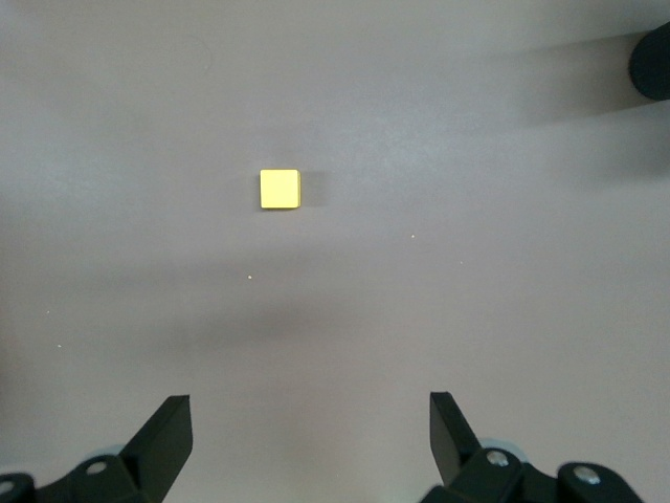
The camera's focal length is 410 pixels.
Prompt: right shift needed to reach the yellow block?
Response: no

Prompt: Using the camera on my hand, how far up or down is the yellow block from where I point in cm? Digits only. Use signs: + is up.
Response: +10.7

